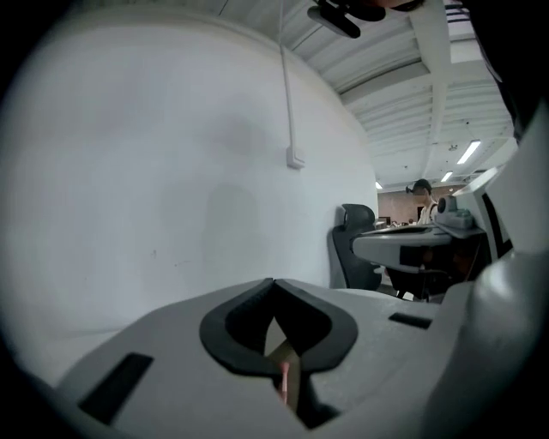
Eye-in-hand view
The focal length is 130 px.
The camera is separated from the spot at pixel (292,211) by 573 millimeters.
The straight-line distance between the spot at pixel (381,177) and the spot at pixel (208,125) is 7123 millimeters.
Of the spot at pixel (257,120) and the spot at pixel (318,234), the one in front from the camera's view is the spot at pixel (257,120).
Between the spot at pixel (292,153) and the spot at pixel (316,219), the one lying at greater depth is the spot at pixel (316,219).
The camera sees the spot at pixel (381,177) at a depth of 4939 millimeters.
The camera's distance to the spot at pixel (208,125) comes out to 357 millimeters.
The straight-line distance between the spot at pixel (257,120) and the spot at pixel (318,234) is 644 millimeters.
